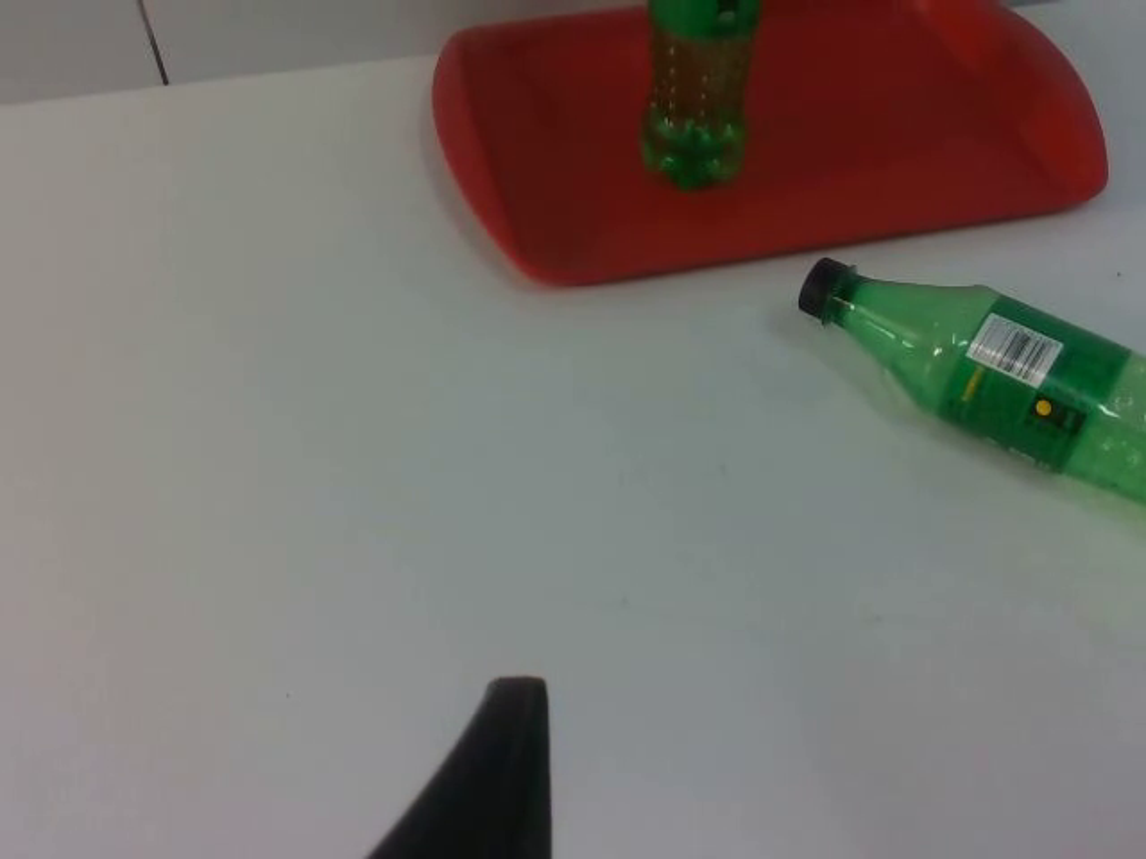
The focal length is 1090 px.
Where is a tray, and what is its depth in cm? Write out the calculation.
Pixel: (538, 199)
Opposite edges: (447, 167), (1081, 85)
Apparent size = sqrt((1081 - 447)**2 + (167 - 85)**2) = 639 px
True size ~ 38.5 cm
Distance from the camera = focal length * true size / apparent size = 1090 * 38.5 / 639 = 65.7 cm
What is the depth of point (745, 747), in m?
0.42
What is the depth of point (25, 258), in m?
0.60
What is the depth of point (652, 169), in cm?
64.1
